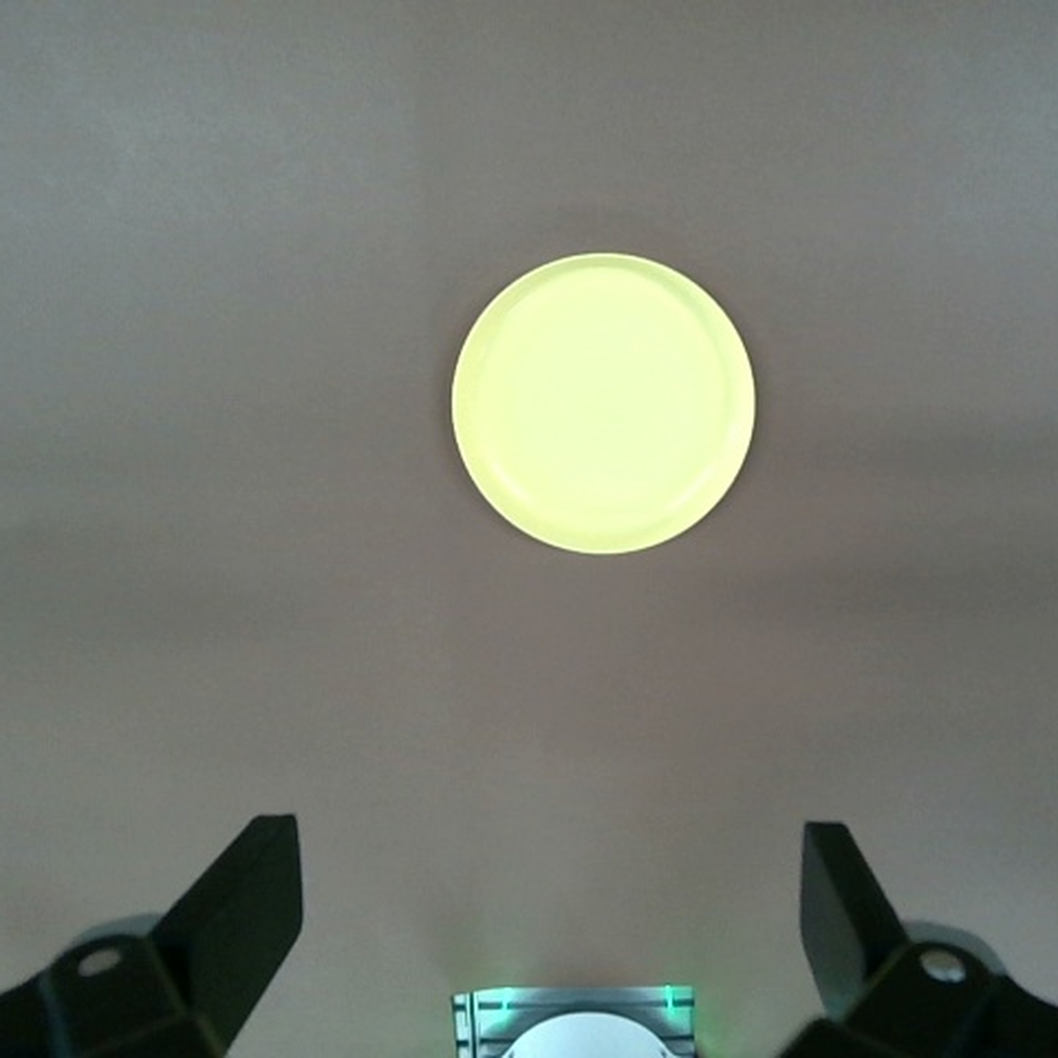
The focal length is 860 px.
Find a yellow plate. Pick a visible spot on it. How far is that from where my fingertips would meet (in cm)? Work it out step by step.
Where the fingertips would meet: pixel (559, 842), depth ~ 16.4 cm
Yellow plate: pixel (602, 375), depth ~ 53.2 cm
Forward = object depth - fingertip depth = 53.2 - 16.4 = 36.8 cm
Right of the fingertips ~ 0.3 cm
Down from the fingertips ~ -15.7 cm
Straight-line distance = sqrt(forward**2 + right**2 + down**2) = sqrt(36.8**2 + 0.3**2 + (-15.7)**2) = 40.0 cm
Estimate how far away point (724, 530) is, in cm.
56.7
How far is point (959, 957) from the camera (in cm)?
10.4
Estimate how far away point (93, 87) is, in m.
0.478
